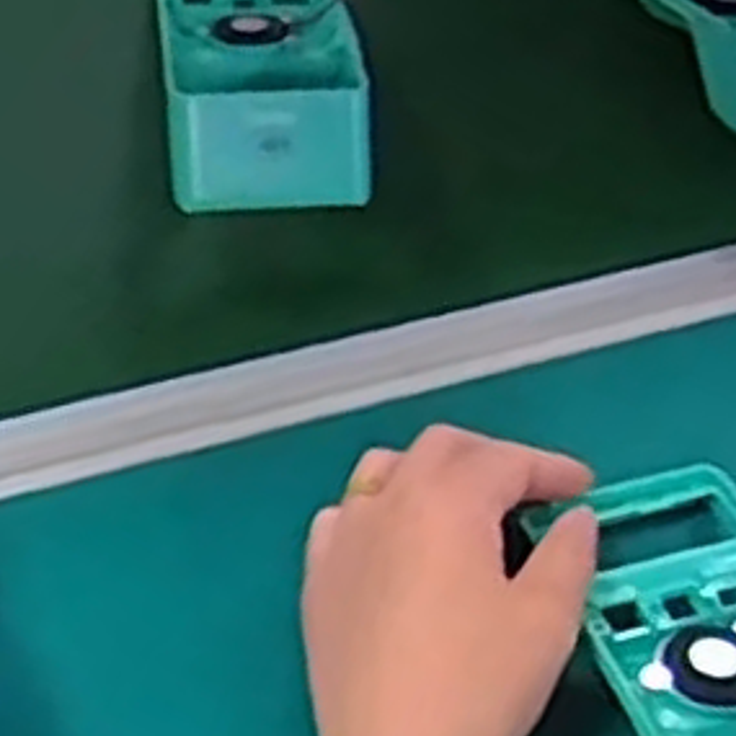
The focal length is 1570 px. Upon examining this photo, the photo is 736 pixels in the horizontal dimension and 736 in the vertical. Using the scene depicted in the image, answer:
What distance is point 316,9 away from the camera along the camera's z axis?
0.702m

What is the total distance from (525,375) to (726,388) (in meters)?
0.078

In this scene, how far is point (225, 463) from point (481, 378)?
3.96 inches

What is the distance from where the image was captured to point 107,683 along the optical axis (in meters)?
0.515

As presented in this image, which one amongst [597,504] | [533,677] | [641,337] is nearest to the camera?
[533,677]

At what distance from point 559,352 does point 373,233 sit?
9.7cm

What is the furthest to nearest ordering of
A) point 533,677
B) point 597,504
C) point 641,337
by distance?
point 641,337
point 597,504
point 533,677

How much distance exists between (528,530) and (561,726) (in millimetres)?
70

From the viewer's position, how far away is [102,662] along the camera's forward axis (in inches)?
20.34

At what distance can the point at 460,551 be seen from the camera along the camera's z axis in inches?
18.63

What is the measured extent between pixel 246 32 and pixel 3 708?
1.081ft

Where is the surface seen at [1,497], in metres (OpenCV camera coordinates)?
(-0.127, 0.045, 0.546)

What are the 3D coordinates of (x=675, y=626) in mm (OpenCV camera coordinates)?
(100, 84, 512)

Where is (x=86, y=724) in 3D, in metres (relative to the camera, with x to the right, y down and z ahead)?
(-0.090, 0.114, 0.507)

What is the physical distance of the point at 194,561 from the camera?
538mm

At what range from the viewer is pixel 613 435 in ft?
1.865

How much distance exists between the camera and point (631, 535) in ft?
1.803

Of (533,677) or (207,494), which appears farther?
(207,494)

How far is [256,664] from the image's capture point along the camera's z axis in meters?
0.531

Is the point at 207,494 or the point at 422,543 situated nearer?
the point at 422,543

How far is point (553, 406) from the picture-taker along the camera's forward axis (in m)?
0.577

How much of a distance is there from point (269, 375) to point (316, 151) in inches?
3.69

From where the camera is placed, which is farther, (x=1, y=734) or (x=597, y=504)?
(x=597, y=504)
